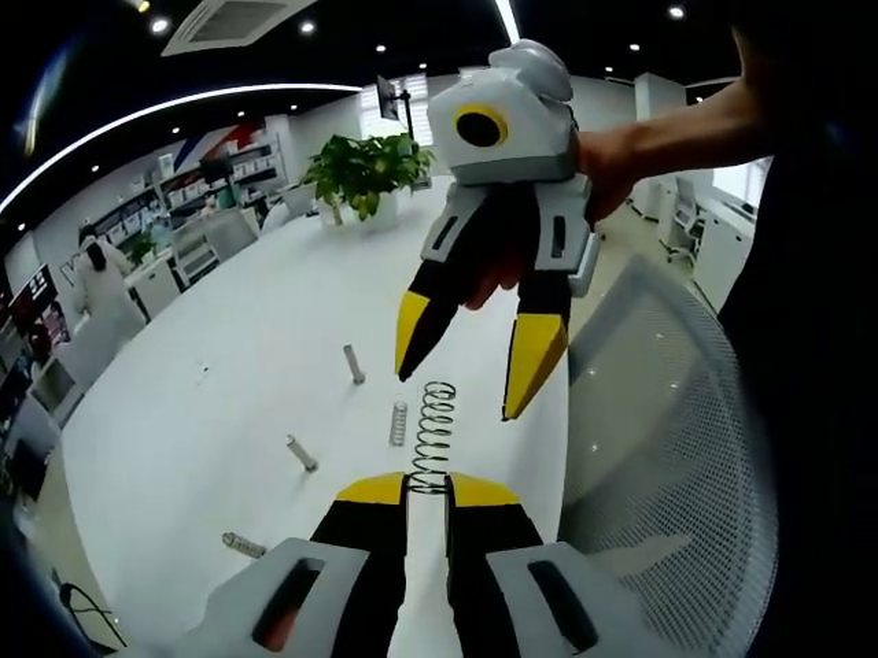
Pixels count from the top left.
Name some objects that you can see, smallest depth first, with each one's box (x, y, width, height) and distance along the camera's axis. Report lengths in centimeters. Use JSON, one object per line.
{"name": "small metal spring", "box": [222, 532, 44, 27], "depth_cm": 16.0}
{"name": "metal bolt", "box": [287, 435, 31, 38], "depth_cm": 26.6}
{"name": "small metal spring", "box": [390, 402, 17, 45], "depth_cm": 32.1}
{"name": "green potted plant", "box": [302, 134, 133, 94], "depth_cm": 69.8}
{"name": "black monitor", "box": [376, 75, 23, 46], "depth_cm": 151.5}
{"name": "black monitor", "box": [200, 156, 33, 28], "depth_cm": 260.0}
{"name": "white cabinet", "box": [631, 178, 27, 39], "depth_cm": 314.5}

